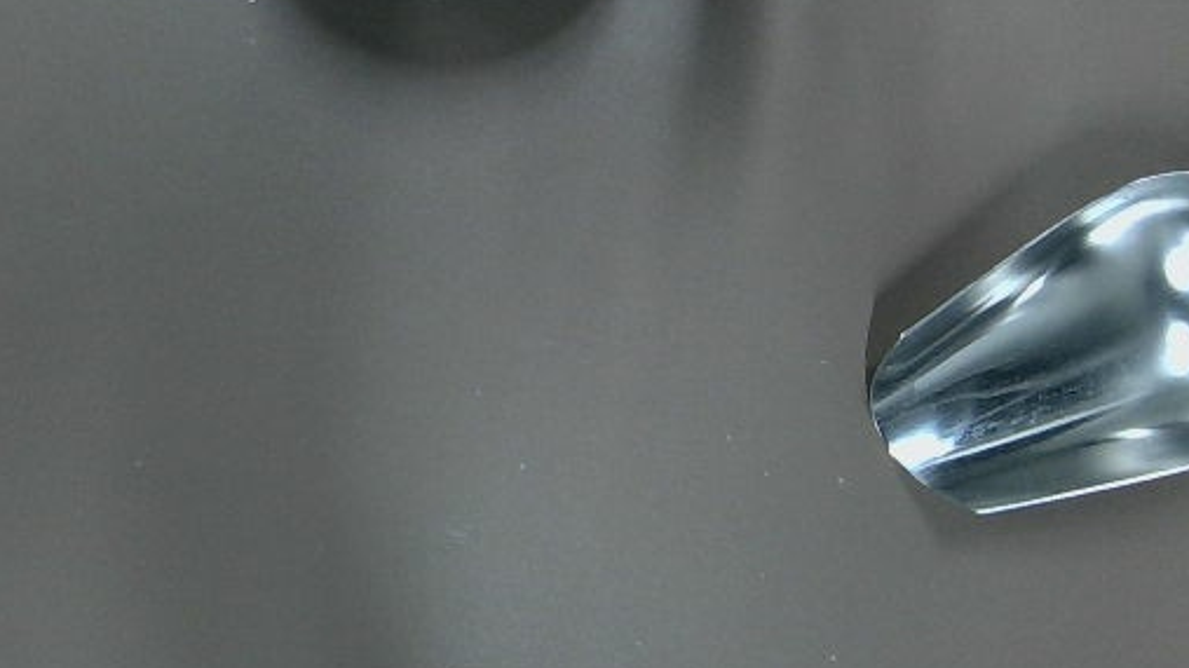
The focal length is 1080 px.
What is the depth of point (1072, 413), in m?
0.378
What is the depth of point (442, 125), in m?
0.383
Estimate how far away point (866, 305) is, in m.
0.392
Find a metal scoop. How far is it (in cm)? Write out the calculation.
Location: (1101, 364)
Edges: (1053, 229), (1114, 486)
Span in pixels = sqrt((1114 - 1053)**2 + (486 - 229)**2) = 264 px
Physical span ~ 9.2 cm
Distance = focal length * physical span / span in pixels = 1080 * 9.2 / 264 = 37.6 cm
